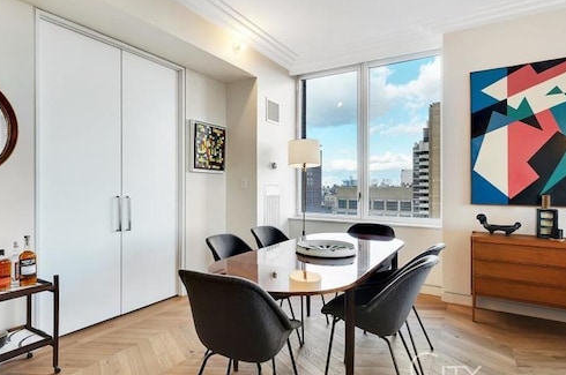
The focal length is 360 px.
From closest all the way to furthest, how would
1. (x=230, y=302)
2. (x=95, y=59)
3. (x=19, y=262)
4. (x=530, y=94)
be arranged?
(x=230, y=302) < (x=19, y=262) < (x=95, y=59) < (x=530, y=94)

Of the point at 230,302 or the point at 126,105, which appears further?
the point at 126,105

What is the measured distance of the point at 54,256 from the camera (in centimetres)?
255

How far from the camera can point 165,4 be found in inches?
112

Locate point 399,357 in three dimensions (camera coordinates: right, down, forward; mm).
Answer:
(787, 1170, 2542)

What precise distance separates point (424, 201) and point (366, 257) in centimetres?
216

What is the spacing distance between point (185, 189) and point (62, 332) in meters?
1.70

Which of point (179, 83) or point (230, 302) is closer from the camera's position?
point (230, 302)

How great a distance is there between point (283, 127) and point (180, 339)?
288 cm

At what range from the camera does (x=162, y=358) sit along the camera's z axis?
241cm

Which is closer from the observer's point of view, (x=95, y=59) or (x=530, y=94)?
(x=95, y=59)

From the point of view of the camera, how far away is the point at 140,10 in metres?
2.62

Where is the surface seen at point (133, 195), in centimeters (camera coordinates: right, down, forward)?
(-140, 8, 320)

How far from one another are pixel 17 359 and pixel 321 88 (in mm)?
4274

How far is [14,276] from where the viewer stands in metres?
2.12

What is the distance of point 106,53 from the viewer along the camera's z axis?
9.57 ft

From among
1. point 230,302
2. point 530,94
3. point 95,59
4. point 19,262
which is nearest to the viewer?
point 230,302

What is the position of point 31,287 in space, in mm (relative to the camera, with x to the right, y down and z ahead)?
(-1535, 614, 2039)

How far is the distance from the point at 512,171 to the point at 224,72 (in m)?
2.99

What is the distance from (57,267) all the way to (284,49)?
3301mm

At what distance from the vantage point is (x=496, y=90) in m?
3.52

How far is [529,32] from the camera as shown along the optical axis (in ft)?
11.3

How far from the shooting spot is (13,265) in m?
2.11
